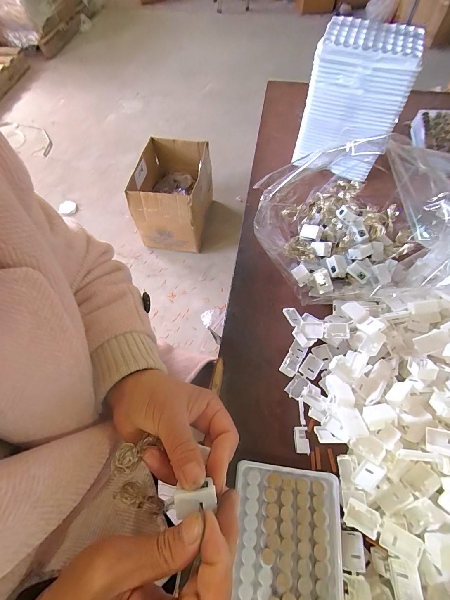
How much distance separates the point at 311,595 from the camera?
0.686 ft

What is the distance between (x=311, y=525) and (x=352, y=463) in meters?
0.066

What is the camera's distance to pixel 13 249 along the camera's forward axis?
185 millimetres

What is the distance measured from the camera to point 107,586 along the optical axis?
0.439 ft

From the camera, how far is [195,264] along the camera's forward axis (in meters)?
1.269

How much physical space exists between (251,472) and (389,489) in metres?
0.124

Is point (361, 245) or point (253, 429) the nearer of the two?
point (253, 429)

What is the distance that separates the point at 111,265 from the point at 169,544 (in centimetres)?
28.4

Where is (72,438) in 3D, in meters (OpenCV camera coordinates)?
(-0.118, 0.108, 0.203)

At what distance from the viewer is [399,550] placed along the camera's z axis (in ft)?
0.676

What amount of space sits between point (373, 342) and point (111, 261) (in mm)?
318

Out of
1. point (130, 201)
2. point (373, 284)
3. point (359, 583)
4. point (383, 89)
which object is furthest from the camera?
point (130, 201)

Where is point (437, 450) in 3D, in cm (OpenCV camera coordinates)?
(17.6, 12.5, 21.7)

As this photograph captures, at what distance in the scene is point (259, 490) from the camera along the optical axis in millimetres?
248

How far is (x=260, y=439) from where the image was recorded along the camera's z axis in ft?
0.936

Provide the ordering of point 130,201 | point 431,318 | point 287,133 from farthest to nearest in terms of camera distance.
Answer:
point 130,201 → point 287,133 → point 431,318

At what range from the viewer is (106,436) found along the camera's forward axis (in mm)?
222

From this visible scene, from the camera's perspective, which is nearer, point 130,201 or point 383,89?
point 383,89

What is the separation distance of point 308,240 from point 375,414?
22.9 centimetres

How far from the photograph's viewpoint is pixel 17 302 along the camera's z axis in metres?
0.183

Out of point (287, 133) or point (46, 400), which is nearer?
point (46, 400)

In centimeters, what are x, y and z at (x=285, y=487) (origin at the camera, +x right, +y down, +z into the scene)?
(5.6, 17.7, 24.5)

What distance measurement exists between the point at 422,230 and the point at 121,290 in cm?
38.2
